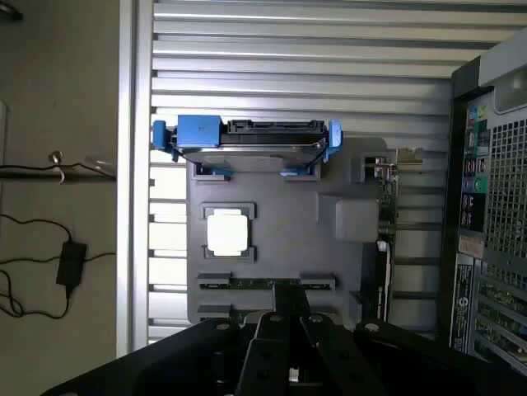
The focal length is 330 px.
- Let me check the distance from the grey holder at <288, 238> to the slatted bench at <288, 74>. [metres]
- Roughly 0.181 metres.
- What's the z-distance of the grey holder at <288, 238> from the camera? [metres]
- Looks like 0.351 metres.
- Okay, the ram at <265, 282> versus the spot at <106, 236>: which one's closer to the camera?
- The ram at <265, 282>, it seems.
- What's the camera's distance to the slatted bench at <288, 74>? [metres]
- The camera is 0.358 metres from the slatted bench at <288, 74>.
- Where along the depth axis is the spot at <419, 296>, counting from the camera? [metres]
- Roughly 0.365 metres.
- Is the spot at <131, 204> set back farther from the camera than the spot at <495, 254>? Reply YES or NO.
- YES
